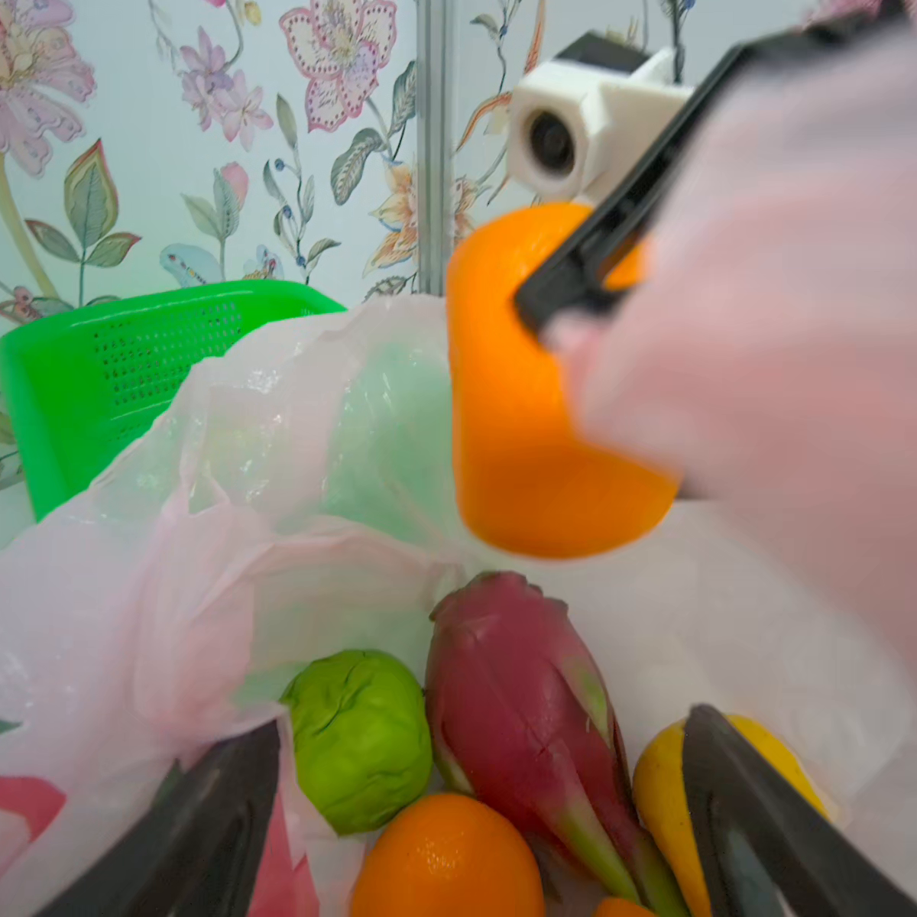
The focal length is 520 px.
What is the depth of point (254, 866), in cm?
8.6
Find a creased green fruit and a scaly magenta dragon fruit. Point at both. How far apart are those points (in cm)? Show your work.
Creased green fruit: pixel (360, 738), depth ≈ 20.7 cm
Scaly magenta dragon fruit: pixel (518, 698), depth ≈ 21.4 cm
Difference across the image ≈ 6.5 cm
Depth difference = 21.4 − 20.7 = 0.7 cm
Straight-line distance = √(difference across the image² + depth difference²) = √(6.5² + 0.7²) = 6.5 cm
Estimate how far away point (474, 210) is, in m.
0.762
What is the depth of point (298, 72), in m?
0.570
